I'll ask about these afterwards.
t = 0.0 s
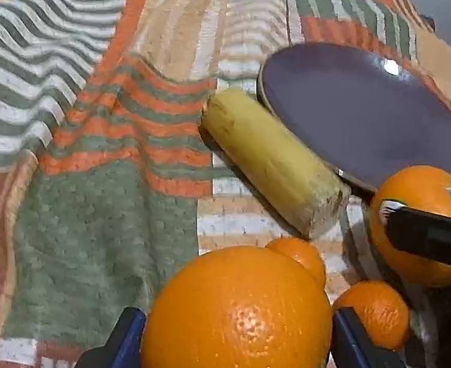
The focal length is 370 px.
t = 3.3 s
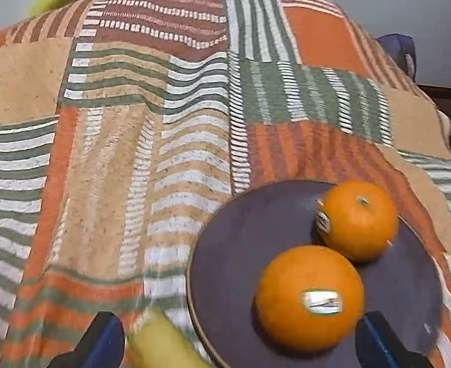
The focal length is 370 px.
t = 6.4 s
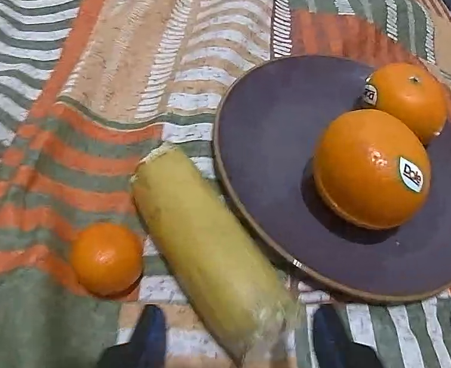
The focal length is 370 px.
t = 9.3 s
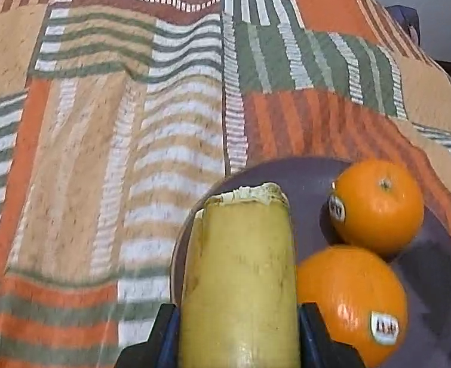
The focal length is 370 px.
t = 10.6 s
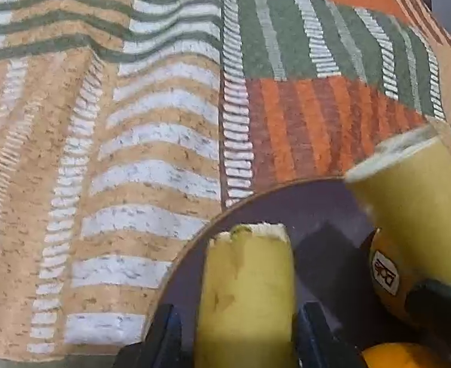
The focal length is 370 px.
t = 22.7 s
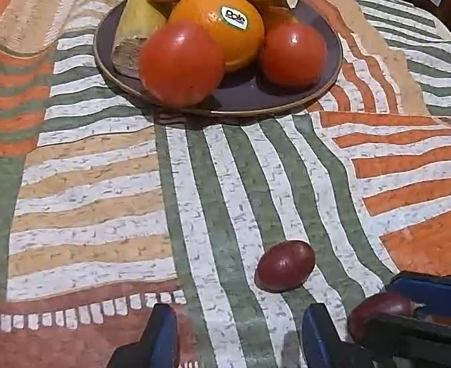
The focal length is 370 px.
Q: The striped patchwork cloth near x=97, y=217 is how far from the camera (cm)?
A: 17.8
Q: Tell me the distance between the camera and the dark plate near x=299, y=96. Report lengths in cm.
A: 24.0
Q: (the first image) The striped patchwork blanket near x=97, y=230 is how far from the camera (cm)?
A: 16.0
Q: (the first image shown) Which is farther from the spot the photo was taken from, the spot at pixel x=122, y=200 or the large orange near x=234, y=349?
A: spot at pixel x=122, y=200
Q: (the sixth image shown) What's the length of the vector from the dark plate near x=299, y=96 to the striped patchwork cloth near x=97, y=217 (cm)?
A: 15.0
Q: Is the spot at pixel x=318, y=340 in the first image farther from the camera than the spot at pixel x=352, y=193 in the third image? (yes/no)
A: no
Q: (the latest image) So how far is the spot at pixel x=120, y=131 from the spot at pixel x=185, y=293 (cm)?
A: 11.0
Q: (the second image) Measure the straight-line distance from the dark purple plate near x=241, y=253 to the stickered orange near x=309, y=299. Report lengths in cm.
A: 7.7
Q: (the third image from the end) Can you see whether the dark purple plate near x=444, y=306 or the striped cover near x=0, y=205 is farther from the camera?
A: striped cover
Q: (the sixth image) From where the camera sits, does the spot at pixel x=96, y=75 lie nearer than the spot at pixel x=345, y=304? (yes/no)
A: no
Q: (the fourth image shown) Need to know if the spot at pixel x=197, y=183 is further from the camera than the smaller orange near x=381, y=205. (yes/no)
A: yes
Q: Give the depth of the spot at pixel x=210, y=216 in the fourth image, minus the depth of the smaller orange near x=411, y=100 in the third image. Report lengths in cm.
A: -10.2
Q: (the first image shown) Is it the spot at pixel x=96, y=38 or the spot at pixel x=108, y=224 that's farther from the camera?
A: spot at pixel x=96, y=38
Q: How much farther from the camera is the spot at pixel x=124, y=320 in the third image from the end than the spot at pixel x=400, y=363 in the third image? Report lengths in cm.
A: 3.8
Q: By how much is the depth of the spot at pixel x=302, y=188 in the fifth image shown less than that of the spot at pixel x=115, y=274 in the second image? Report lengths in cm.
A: 8.3
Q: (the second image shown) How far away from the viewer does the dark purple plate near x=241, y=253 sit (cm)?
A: 26.7
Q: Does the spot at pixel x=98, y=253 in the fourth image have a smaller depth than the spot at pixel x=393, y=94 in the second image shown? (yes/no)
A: yes
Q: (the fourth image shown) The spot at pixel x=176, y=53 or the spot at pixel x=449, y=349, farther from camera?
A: spot at pixel x=176, y=53
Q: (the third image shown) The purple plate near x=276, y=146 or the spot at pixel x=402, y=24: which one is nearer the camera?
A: purple plate near x=276, y=146
